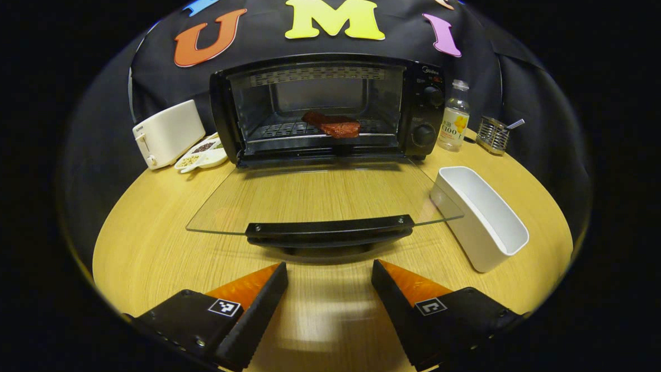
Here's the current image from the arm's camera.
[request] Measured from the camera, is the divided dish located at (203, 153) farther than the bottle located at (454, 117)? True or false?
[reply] true
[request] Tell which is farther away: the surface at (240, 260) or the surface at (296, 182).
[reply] surface at (296, 182)
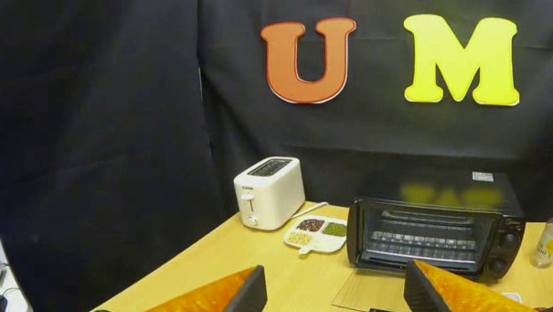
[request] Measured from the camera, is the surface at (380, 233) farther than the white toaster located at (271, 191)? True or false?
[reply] false
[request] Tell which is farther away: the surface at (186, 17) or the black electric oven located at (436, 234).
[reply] surface at (186, 17)
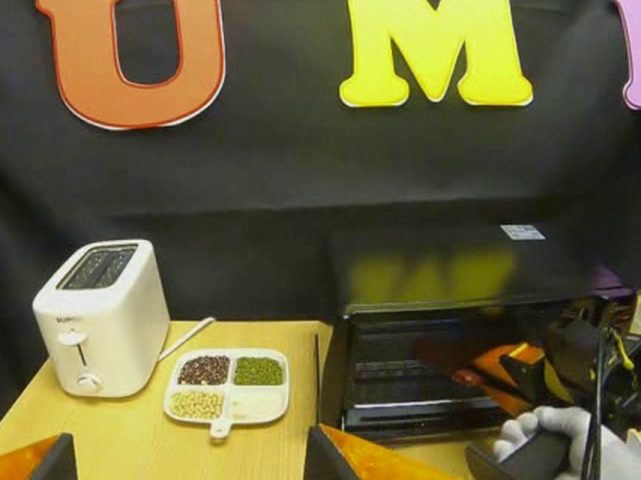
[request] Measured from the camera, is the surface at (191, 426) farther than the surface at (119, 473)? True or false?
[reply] true
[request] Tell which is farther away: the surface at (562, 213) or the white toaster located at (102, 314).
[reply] surface at (562, 213)
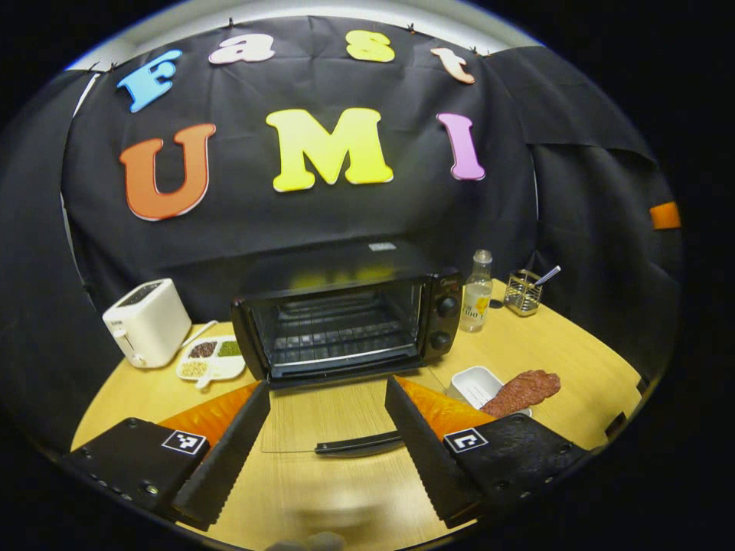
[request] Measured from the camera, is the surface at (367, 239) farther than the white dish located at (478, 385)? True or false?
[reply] true
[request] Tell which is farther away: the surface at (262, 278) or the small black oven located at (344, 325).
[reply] small black oven located at (344, 325)
